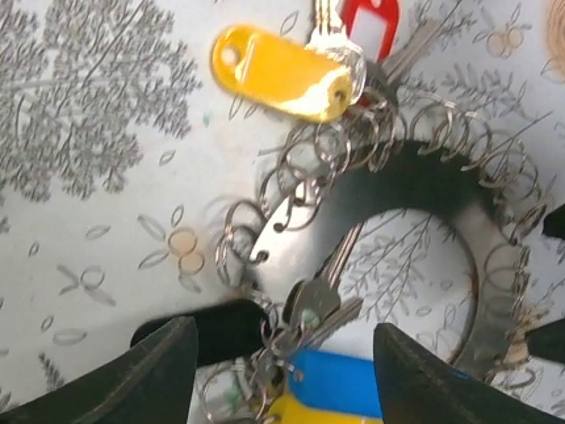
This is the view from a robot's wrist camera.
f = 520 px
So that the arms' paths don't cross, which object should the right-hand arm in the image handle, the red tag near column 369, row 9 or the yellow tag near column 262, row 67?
the red tag
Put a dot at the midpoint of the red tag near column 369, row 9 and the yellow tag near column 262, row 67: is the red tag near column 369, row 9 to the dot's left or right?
right
